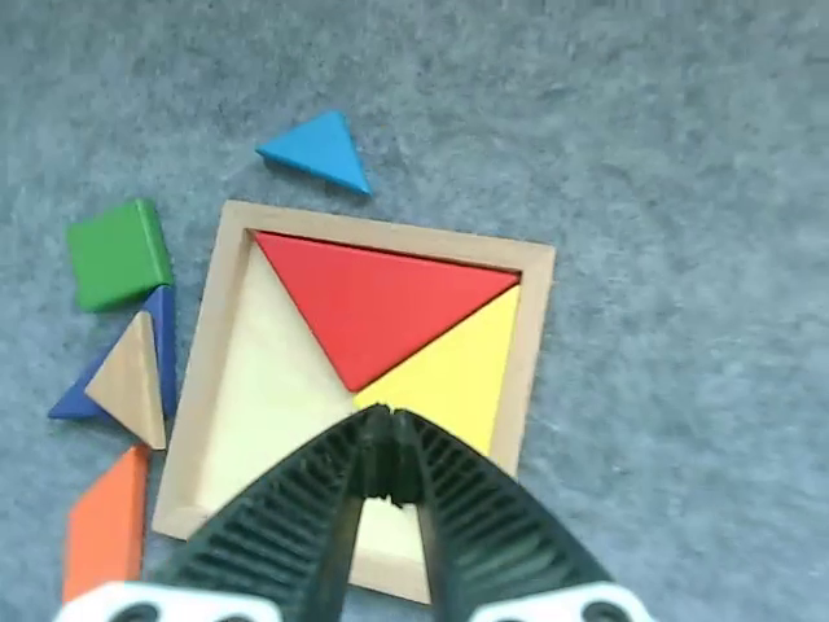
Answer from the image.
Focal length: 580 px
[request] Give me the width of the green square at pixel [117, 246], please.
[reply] Something like 4 cm.
